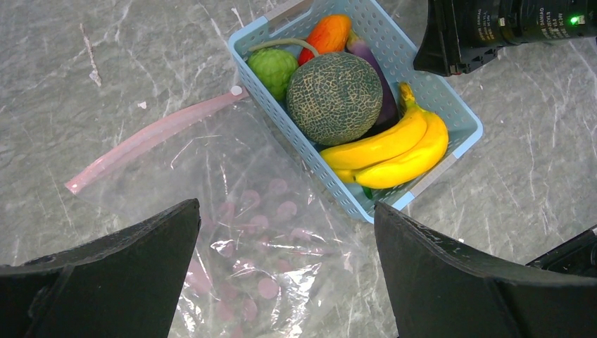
Which side edge of the frame is the perforated light blue basket seen at (x=434, y=89) closest to: right or left?
Answer:
right
Does the right side of the frame lie nearer to the perforated light blue basket seen at (x=434, y=89) than the left side does?
Answer:
yes
